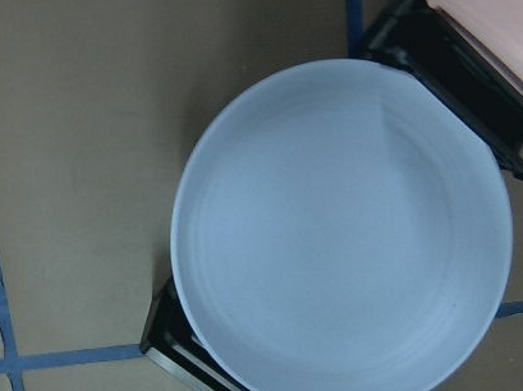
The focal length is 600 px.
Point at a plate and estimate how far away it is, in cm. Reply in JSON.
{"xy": [342, 242], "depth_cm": 37.4}
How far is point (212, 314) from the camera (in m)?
0.350
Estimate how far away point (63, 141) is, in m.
0.364
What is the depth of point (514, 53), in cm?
24.2
